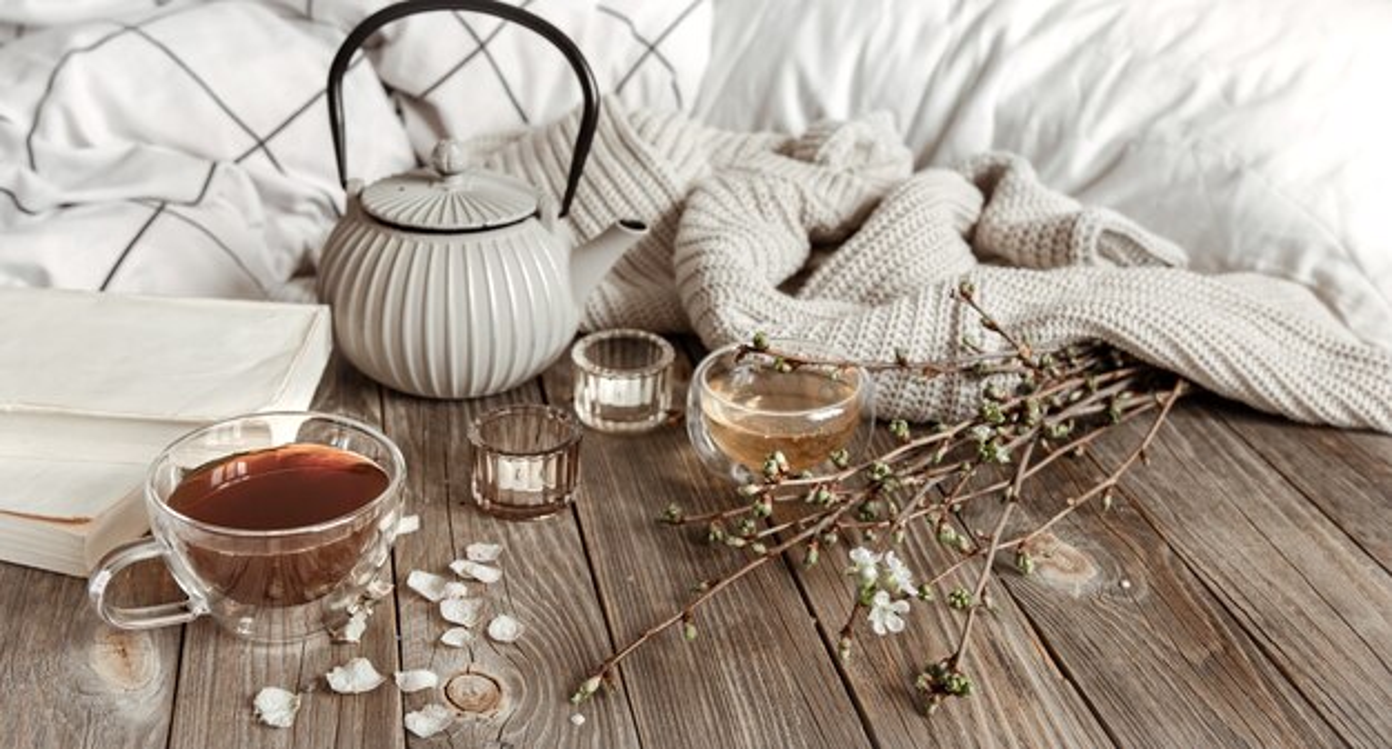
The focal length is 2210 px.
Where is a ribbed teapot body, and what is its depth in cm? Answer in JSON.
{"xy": [448, 305], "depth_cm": 110.3}
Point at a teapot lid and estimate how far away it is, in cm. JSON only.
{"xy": [450, 196], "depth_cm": 110.8}
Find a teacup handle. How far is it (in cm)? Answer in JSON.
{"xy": [141, 612], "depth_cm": 93.8}
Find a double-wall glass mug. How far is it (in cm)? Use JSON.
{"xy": [265, 525], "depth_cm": 92.4}
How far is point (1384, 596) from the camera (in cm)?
101.9
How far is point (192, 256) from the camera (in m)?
1.197
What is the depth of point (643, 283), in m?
1.230
